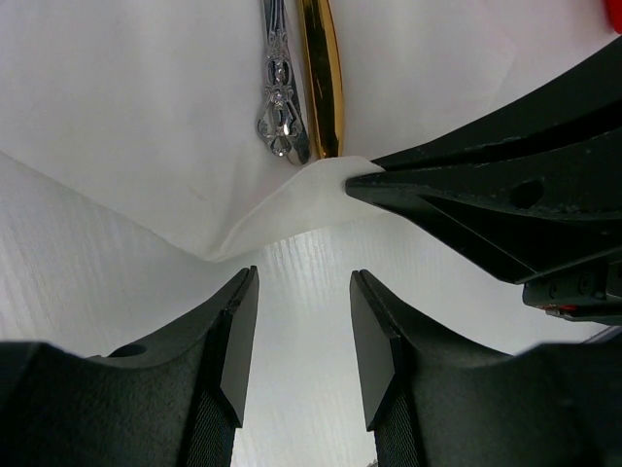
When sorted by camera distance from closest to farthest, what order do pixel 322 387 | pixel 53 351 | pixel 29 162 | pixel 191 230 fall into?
pixel 53 351 → pixel 29 162 → pixel 191 230 → pixel 322 387

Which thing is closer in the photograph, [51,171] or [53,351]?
[53,351]

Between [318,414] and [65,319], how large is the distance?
0.140 meters

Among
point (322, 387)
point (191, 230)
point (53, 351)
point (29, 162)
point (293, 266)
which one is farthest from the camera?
point (322, 387)

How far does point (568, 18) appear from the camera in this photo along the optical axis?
251mm

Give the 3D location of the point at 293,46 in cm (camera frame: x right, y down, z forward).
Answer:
(-0.8, -8.6, 17.3)

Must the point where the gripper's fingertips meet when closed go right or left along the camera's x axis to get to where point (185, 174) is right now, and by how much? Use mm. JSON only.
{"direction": "left", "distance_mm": 51}

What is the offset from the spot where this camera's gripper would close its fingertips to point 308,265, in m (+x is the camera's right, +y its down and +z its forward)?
(0.002, -0.003, 0.048)

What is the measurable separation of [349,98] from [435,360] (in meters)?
0.157

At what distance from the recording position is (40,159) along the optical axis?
14.0cm

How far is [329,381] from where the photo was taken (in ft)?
0.712

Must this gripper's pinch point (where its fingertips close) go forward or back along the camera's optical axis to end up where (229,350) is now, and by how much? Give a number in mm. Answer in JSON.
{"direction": "back", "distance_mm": 57}

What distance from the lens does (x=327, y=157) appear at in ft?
0.615

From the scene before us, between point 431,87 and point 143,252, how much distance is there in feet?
0.564

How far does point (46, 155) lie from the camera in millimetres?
141

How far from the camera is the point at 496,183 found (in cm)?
10.9

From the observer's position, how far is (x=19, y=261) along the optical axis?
0.143 m

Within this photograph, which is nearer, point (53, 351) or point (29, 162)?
point (53, 351)

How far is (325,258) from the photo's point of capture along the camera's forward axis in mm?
201

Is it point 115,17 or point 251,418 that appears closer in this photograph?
point 115,17

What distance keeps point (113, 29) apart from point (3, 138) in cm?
5.6

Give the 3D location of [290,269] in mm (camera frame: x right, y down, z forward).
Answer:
(-11, 17, 193)

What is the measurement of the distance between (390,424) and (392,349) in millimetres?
18

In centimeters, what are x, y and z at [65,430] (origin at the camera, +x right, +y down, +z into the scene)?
(-2.4, 1.9, 3.7)

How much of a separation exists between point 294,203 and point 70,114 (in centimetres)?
9.4

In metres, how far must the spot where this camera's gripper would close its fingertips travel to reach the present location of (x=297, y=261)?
0.045

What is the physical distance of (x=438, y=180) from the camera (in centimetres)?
12.6
